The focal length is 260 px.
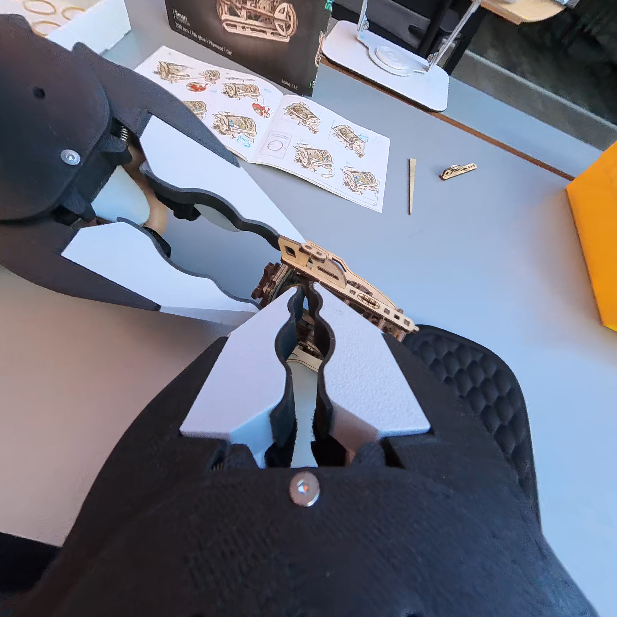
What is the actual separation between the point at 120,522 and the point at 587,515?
0.322 meters

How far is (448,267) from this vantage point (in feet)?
0.917

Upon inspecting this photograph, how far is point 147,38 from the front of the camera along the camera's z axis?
0.313 metres

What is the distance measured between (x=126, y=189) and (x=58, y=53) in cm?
4.9

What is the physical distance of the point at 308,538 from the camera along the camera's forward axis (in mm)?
44

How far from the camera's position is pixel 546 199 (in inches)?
15.50

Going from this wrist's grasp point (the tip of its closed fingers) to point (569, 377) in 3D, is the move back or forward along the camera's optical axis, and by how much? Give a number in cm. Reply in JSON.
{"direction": "forward", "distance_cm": 10.4}

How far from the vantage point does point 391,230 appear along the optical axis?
281 mm

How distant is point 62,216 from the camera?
11.0 cm

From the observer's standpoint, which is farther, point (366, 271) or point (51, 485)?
point (366, 271)

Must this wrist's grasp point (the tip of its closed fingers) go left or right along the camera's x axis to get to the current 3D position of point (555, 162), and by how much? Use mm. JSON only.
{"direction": "right", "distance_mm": 436}

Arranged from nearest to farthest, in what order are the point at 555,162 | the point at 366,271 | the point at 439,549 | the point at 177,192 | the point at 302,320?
the point at 439,549 < the point at 177,192 < the point at 302,320 < the point at 366,271 < the point at 555,162

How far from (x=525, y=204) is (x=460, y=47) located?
1752 mm

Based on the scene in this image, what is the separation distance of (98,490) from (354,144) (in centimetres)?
38.2

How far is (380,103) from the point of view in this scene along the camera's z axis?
38.6 centimetres

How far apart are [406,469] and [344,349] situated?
40 mm

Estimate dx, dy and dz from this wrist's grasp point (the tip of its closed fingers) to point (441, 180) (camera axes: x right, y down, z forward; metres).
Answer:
(0.178, -0.158, 0.192)

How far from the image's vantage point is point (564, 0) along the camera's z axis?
30.0 cm

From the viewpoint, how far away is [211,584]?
1.55 inches

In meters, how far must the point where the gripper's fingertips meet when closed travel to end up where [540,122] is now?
0.685

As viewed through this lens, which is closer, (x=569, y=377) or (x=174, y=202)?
(x=174, y=202)

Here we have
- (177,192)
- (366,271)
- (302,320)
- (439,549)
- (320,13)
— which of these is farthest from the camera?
(320,13)

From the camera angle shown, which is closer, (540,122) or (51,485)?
(51,485)

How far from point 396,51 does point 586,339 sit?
53.2 centimetres

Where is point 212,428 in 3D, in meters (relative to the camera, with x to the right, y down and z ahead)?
(-0.024, 0.030, 0.065)

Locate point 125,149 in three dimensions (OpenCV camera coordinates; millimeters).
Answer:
(-78, -68, 110)

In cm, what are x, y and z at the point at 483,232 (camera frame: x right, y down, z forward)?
(21.6, -9.4, 32.0)
